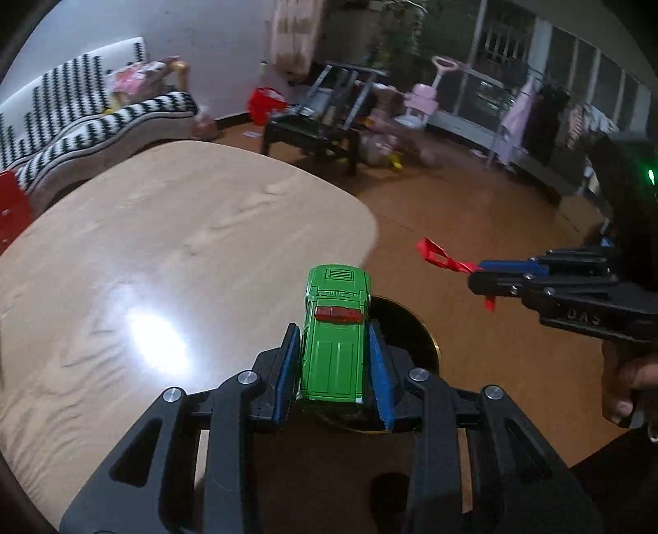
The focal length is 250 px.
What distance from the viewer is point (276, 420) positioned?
0.064 meters

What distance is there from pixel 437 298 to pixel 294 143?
922mm

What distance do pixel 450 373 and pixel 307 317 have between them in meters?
0.668

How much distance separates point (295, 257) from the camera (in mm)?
231

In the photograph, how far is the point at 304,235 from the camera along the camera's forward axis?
255 millimetres

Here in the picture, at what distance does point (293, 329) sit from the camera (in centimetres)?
10.9

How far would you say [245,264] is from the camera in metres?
0.218

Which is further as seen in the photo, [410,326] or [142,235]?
[410,326]

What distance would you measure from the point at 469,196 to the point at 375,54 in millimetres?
1553

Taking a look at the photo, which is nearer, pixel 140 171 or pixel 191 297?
pixel 191 297

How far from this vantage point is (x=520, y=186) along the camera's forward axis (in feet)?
6.358

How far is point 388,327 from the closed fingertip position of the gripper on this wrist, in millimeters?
361

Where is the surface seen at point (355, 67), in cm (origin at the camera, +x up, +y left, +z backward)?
(106.2, -13.7, -103.2)

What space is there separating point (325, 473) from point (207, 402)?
538 millimetres

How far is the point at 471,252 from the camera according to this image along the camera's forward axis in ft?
3.291

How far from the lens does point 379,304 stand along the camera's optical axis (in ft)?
1.474

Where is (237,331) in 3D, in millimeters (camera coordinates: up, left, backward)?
(-47, 67, -172)

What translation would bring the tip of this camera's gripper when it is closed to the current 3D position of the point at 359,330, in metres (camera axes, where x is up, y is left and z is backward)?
(0.007, -0.013, 0.024)

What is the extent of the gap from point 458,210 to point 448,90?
224.2 centimetres

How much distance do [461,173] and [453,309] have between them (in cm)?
147.4

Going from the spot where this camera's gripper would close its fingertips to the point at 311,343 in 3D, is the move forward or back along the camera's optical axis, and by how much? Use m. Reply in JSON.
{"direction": "back", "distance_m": 0.028}

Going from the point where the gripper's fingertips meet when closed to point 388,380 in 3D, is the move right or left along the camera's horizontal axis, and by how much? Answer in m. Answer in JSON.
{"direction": "right", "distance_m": 0.020}

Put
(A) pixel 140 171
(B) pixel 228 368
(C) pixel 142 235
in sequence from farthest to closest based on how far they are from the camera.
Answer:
1. (A) pixel 140 171
2. (C) pixel 142 235
3. (B) pixel 228 368

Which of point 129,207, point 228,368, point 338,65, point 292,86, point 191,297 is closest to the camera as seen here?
point 228,368

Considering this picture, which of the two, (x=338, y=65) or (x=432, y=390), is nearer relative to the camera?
(x=432, y=390)

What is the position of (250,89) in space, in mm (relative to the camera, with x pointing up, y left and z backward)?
(1571, 702, -1756)

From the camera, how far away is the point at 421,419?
6.2 cm
